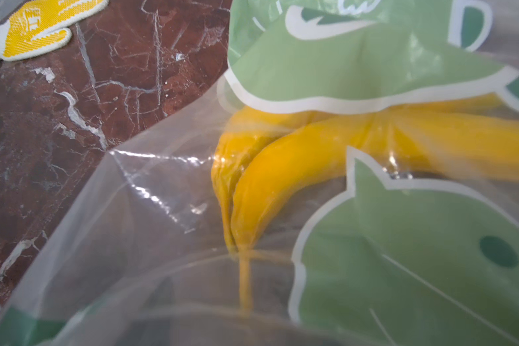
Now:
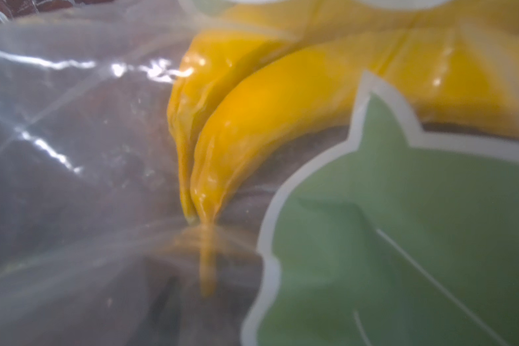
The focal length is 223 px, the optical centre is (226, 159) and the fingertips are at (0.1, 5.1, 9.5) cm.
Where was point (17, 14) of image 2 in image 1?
[80, 94]
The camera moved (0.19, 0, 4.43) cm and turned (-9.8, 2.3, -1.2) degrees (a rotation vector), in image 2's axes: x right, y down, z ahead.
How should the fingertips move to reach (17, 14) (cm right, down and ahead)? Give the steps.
In image 1: (80, 94)
Lens distortion: small
With the camera's turn undone = (80, 94) rotated by (9.8, -2.3, 1.2) degrees = (58, 44)
Parallax in x = 58 - 17 = 41 px
Pixels from centre = 58 - 226 = -168 px
Depth = (focal length × move right - pixels from centre × move ahead) / parallax = (223 × 0.19 - (-168) × 4.43) / 41 = (42.37 - (-744.24)) / 41 = 786.61 / 41 = 19.2 cm
Right of the camera ≈ -17.9 cm
Down from the camera ≈ -11.7 cm
Offset = (right, down, depth) - fingertips = (-17.9, -11.7, 19.2) - (0.1, 5.1, 9.5) = (-18.0, -16.8, 9.7) cm
Between the fingers? no
